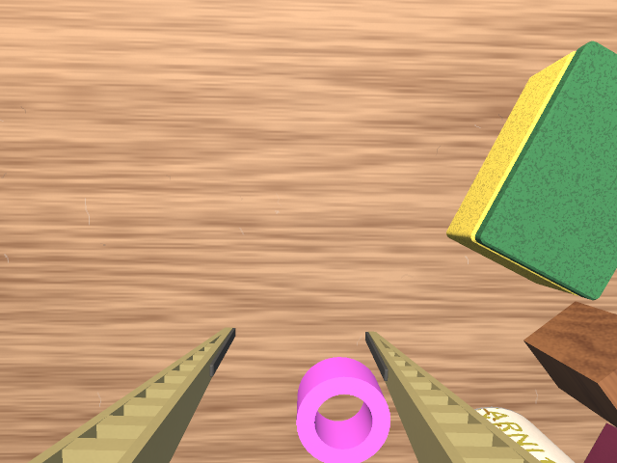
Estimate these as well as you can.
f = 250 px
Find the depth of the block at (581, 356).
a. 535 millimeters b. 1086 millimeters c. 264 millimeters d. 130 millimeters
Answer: d
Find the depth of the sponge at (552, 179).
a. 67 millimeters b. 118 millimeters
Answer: b
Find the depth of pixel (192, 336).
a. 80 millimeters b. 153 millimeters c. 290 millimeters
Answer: b
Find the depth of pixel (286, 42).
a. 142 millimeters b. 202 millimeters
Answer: a
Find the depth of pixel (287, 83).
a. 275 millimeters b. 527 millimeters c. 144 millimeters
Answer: c
